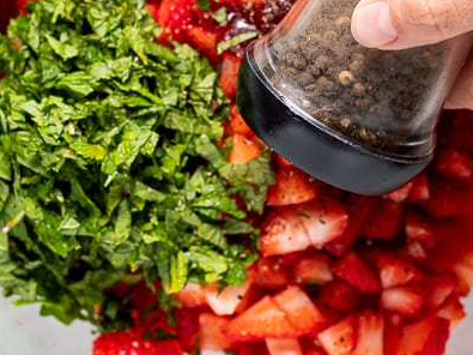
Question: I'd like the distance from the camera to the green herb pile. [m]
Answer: 0.481 meters

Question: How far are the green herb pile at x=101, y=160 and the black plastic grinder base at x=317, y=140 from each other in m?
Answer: 0.073 meters

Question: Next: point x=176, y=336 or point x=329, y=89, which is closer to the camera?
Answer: point x=329, y=89

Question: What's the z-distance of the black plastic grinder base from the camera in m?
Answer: 0.454 meters

